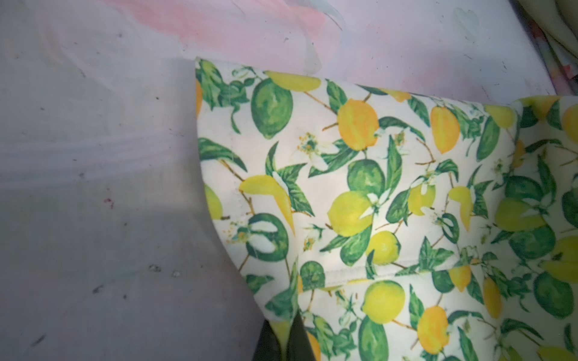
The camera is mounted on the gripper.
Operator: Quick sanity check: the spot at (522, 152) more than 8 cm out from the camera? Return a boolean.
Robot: true
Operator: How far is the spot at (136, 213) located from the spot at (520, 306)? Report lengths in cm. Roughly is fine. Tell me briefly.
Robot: Estimated: 24 cm.
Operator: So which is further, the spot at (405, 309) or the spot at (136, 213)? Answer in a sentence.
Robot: The spot at (405, 309) is farther.
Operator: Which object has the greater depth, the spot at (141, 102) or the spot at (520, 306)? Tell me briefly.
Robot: Probably the spot at (520, 306).
